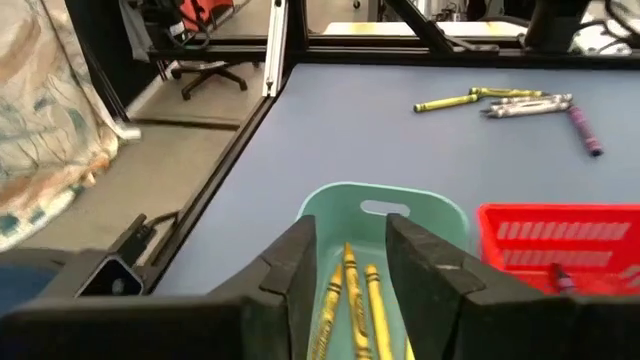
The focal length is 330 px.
- Range to the teal tray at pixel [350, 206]? A rough figure will do. Use a full sentence.
- The teal tray lies at roughly 0.23 meters from the camera.
- what correction lines the end effector up with the yellow crayon at pixel [358, 323]? horizontal and vertical
A rough figure will do. Use a full sentence.
- The in-plane displacement between the gripper axis and the yellow crayon at pixel [358, 323] amounts to 0.01 meters to the right and 0.10 meters down.
- You're trying to reach the purple crayon at pixel [576, 116]. Move left or right? Use a full sentence.
- To center on the purple crayon at pixel [576, 116], the arm must translate right.
- How far forward of the tool tip is the purple crayon at pixel [576, 116], along the tool axis? A rough figure will do. Use a full sentence.
- The remaining forward travel before the fingers are even with the purple crayon at pixel [576, 116] is 0.25 meters.
- Along the direction of approach, how far does the yellow crayon at pixel [358, 323] lie ahead of the tips? A rough figure will do. Use a full sentence.
- The approach-axis offset between the TCP and the yellow crayon at pixel [358, 323] is 0.06 meters.
